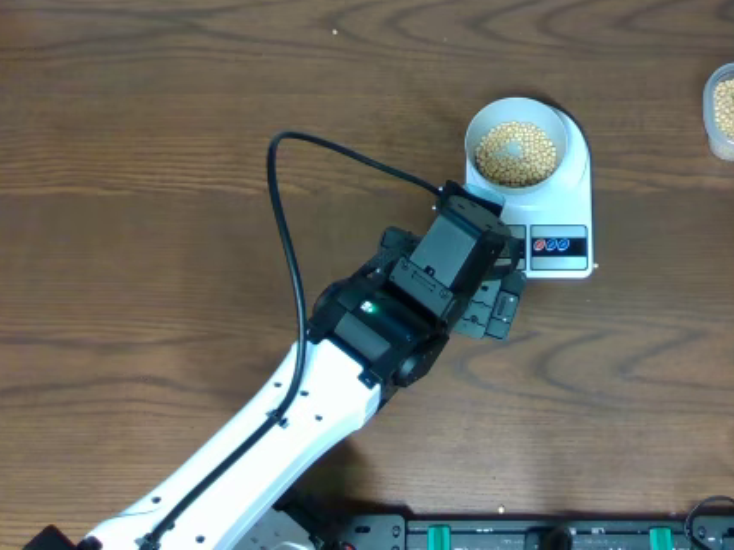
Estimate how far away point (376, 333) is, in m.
0.52
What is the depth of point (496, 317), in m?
0.72
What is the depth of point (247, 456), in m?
0.46
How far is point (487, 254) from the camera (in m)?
0.58
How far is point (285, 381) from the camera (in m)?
0.49
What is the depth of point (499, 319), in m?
0.72
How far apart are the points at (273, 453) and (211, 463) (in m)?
0.04
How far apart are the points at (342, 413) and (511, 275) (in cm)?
26.2
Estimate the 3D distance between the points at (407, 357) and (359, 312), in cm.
4.4
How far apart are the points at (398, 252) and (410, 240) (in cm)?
1.5
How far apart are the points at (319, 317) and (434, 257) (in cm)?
9.5
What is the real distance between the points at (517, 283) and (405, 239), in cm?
10.9
